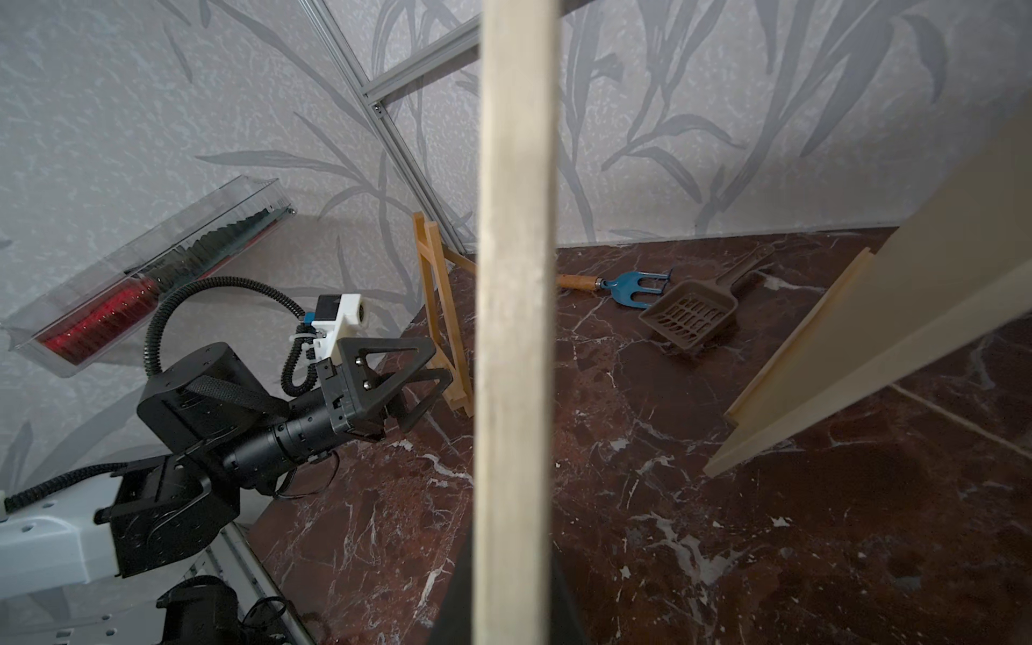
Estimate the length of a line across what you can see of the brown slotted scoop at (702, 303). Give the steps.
Real span ≈ 19.6 cm
Opposite edges: (663, 335), (772, 247)
Span in pixels = √((772 − 663)² + (335 − 247)²) = 140 px
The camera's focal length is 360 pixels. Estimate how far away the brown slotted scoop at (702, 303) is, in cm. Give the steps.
Depth = focal length × real span ÷ span in pixels = 360 × 19.6 ÷ 140 = 50.4 cm
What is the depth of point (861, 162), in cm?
46.3
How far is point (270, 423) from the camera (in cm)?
31.9
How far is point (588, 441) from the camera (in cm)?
45.0
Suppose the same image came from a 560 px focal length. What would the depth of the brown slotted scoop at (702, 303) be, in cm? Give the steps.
Depth = focal length × real span ÷ span in pixels = 560 × 19.6 ÷ 140 = 78.4 cm
